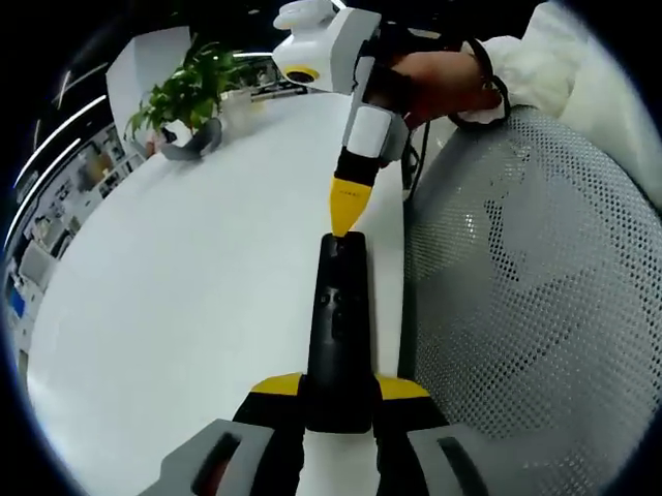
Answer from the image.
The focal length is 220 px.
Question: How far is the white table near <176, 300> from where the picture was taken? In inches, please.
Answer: 6.6 inches.

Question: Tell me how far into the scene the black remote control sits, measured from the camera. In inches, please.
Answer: 4.6 inches.

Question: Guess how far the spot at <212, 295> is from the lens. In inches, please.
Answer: 6.8 inches.

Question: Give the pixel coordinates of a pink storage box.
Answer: I can't spot any pink storage box.

